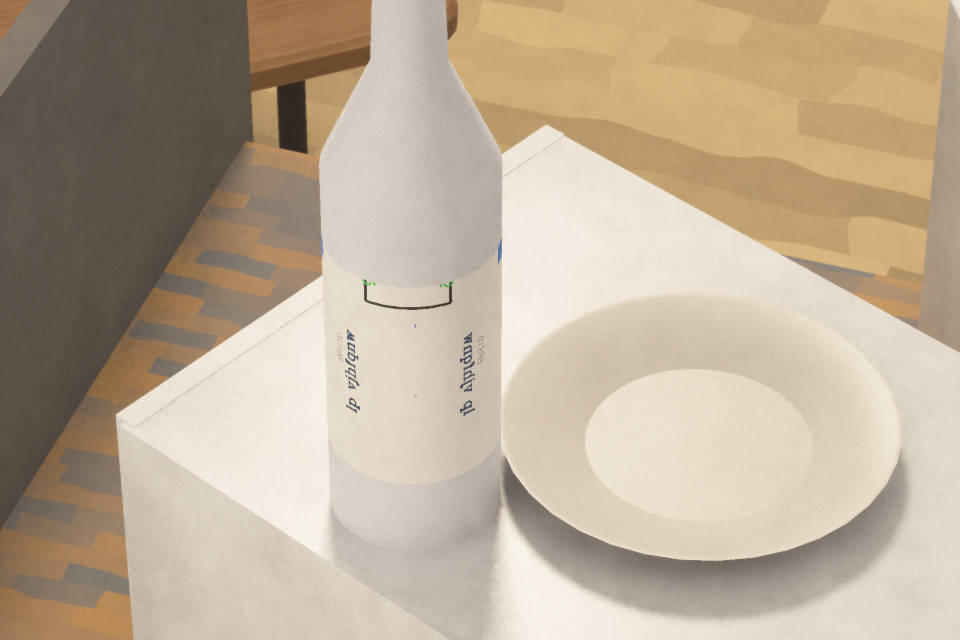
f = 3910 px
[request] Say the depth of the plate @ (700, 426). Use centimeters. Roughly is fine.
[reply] 177 cm
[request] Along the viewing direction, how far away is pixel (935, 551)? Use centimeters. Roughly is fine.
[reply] 171 cm
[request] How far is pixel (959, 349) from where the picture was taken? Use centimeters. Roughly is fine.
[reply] 210 cm
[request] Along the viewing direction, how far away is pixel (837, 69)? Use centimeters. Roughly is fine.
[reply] 398 cm
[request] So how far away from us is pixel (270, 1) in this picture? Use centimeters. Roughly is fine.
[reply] 328 cm
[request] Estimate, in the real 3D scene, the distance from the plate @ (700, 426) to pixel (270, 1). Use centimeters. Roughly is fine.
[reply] 157 cm
